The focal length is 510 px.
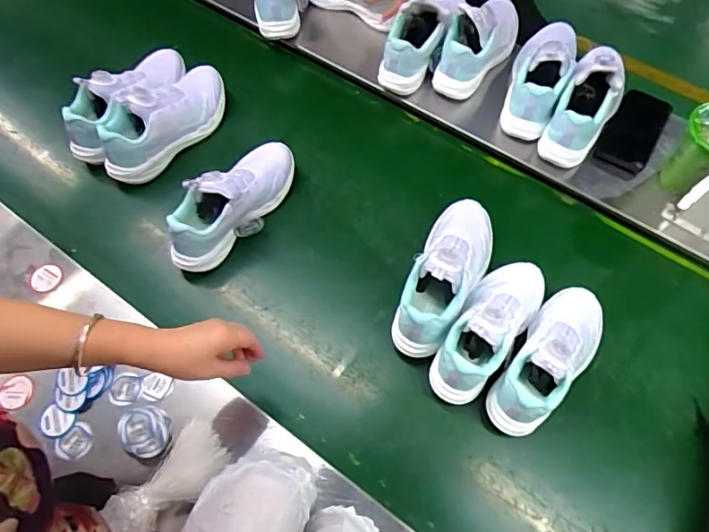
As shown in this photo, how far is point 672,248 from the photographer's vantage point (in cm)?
78.8

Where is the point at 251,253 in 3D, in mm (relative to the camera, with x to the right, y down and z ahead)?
(-168, -20, 825)

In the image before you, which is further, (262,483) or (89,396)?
(89,396)

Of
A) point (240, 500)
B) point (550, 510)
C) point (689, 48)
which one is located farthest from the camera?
point (689, 48)

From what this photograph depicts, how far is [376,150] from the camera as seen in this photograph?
881 millimetres

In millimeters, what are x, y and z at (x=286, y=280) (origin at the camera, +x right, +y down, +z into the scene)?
(-109, 23, 806)

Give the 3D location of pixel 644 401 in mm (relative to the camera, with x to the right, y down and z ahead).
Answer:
(402, 188, 702)

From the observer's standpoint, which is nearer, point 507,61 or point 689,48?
point 507,61

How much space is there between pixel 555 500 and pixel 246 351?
17.41 inches

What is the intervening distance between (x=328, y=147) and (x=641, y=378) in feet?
1.98

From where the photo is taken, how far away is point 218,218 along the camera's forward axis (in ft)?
2.42

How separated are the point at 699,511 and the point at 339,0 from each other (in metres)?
1.02

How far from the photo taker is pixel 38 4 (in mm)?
1261

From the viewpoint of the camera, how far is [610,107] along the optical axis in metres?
0.80

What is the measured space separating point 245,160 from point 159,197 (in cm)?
18.6

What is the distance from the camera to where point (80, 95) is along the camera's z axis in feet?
2.80

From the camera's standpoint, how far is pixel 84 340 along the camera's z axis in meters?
0.49

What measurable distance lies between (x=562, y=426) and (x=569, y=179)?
40.5 centimetres

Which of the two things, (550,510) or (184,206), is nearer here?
(550,510)

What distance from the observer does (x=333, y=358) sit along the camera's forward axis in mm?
741

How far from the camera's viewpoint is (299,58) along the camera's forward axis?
3.310 feet

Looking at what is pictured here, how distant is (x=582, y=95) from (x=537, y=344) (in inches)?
16.24

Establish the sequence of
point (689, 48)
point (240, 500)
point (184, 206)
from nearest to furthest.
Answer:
point (240, 500)
point (184, 206)
point (689, 48)
